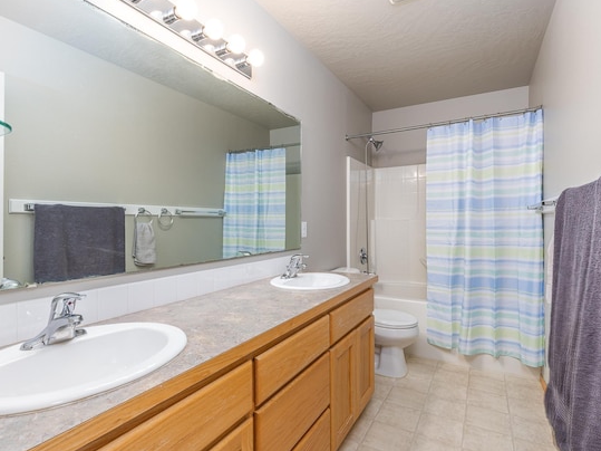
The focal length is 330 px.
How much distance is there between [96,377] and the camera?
845 millimetres

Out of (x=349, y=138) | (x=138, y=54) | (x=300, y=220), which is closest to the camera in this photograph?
(x=138, y=54)

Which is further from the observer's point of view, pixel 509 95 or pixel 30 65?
pixel 509 95

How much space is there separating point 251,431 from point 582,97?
6.17ft

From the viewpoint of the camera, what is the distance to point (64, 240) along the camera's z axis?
1008mm

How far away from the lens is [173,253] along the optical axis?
4.43 feet

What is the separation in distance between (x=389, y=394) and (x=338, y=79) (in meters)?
2.45

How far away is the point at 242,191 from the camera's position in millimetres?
1745

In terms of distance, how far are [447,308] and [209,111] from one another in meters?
2.21

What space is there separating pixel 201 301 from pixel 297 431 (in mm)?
597

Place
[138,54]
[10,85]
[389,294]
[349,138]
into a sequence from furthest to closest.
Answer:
[389,294] > [349,138] > [138,54] > [10,85]

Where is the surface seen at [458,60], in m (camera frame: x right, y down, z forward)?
(1.20, -1.25, 2.52)

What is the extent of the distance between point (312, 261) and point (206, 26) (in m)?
1.57

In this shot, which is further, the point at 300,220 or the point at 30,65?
the point at 300,220

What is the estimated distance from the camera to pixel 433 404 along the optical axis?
2.07 meters

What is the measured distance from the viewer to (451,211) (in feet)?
8.44

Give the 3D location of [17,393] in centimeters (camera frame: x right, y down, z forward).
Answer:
(-64, 38, 73)

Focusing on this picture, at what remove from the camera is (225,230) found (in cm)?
162

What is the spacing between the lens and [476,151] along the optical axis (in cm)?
252

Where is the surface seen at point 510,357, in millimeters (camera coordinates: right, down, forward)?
(1550, 979, 2459)

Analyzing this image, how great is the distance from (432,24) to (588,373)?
204 cm

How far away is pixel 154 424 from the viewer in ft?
2.13

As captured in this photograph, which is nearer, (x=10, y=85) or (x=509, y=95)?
(x=10, y=85)
